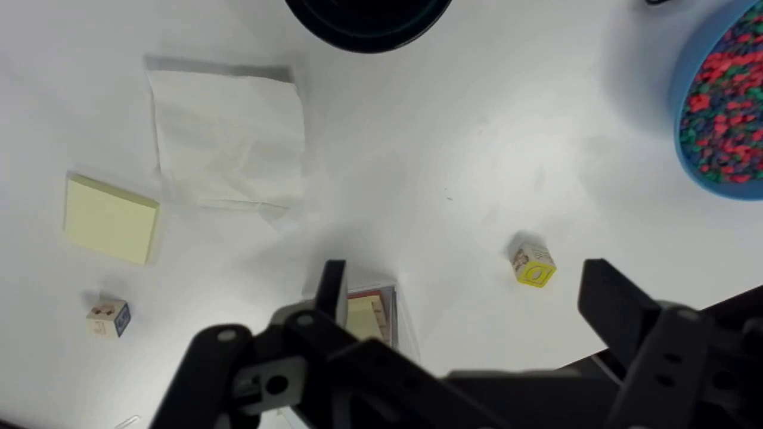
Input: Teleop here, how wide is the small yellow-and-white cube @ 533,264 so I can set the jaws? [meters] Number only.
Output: 0.042
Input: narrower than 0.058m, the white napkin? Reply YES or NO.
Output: NO
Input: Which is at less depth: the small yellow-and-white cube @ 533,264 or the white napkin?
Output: white napkin
